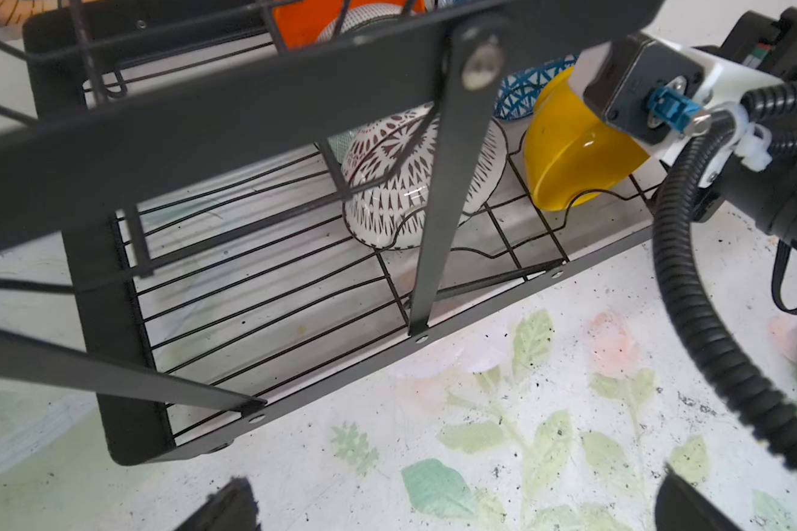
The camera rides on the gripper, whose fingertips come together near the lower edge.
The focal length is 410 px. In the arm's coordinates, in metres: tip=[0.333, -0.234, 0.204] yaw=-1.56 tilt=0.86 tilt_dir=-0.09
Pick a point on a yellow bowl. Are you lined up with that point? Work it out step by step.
Yellow bowl: pixel (567, 154)
Where the gripper would land if it went straight down: (419, 469)
Gap right in the image ≈ 0.081 m
Gap up in the image ≈ 0.168 m
Image right, in the arm's axes = (cos(yaw), sin(yaw)) = (cos(-1.56), sin(-1.56)) = (0.011, -1.000)
Image up, in the arm's axes = (-sin(yaw), cos(yaw)) = (1.000, 0.011)
Move = gap right · image right + gap up · image up = 0.081 · (0.011, -1.000) + 0.168 · (1.000, 0.011) = (0.169, -0.079) m
Target = tip + move = (0.333, -0.234) + (0.169, -0.079) = (0.502, -0.313) m
Distance to move = √(0.169² + (-0.079)²) = 0.187 m
Lined up (within 0.02 m)? 0.187 ≥ 0.02, so no
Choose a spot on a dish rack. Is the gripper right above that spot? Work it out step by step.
Dish rack: pixel (172, 159)
Where the gripper would land if it went straight down: (419, 469)
Gap right in the image ≈ -0.050 m
Gap up in the image ≈ 0.051 m
Image right, in the arm's axes = (cos(yaw), sin(yaw)) = (cos(-1.56), sin(-1.56)) = (0.011, -1.000)
Image up, in the arm's axes = (-sin(yaw), cos(yaw)) = (1.000, 0.011)
Move = gap right · image right + gap up · image up = -0.050 · (0.011, -1.000) + 0.051 · (1.000, 0.011) = (0.050, 0.051) m
Target = tip + move = (0.333, -0.234) + (0.050, 0.051) = (0.383, -0.183) m
Distance to move = √(0.050² + 0.051²) = 0.071 m
Lined up (within 0.02 m)? 0.071 ≥ 0.02, so no
